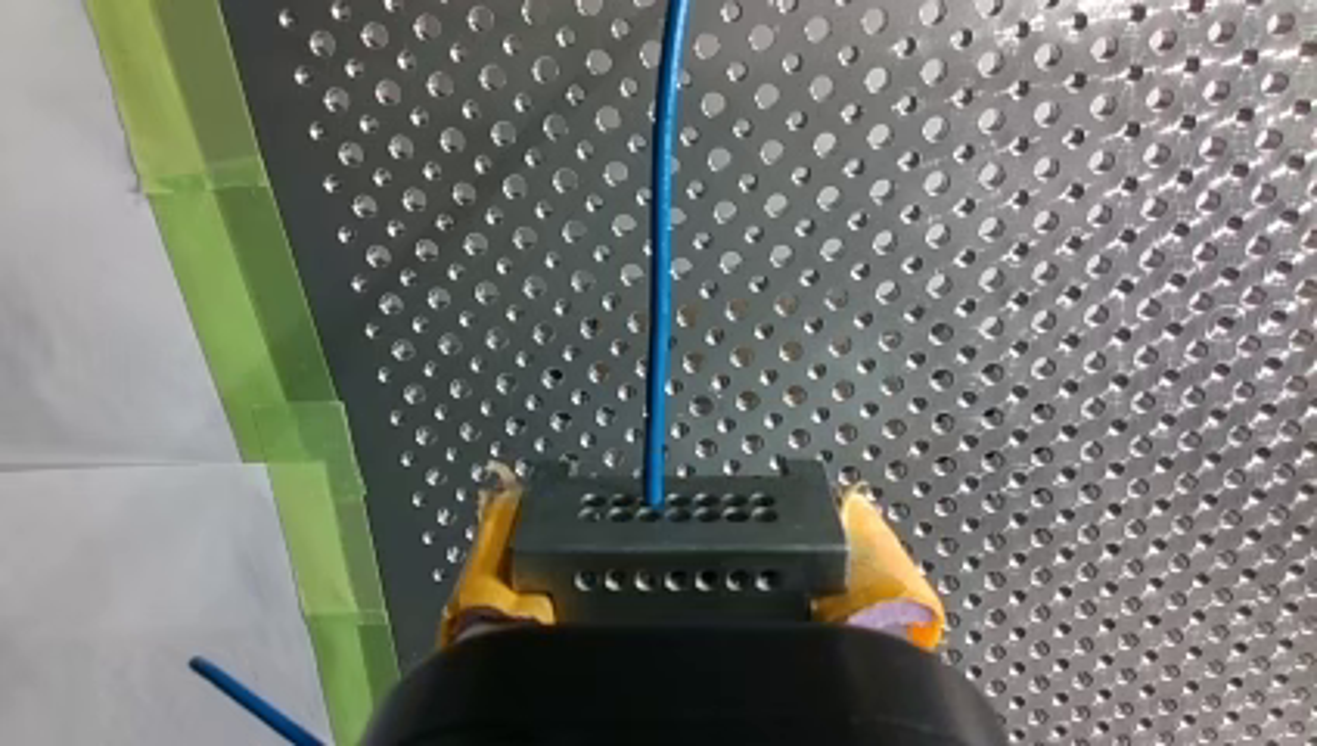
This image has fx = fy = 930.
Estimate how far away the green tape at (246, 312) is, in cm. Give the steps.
Real size: about 4.9 cm
Edge pixels: (213, 375), (317, 342)
Apparent size = sqrt((317 - 213)^2 + (375 - 342)^2) = 109 px
Distance = focal length * real size / apparent size = 930 * 4.9 / 109 = 41.8 cm
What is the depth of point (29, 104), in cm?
35.9
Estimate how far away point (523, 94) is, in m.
0.352
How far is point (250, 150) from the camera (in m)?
0.362
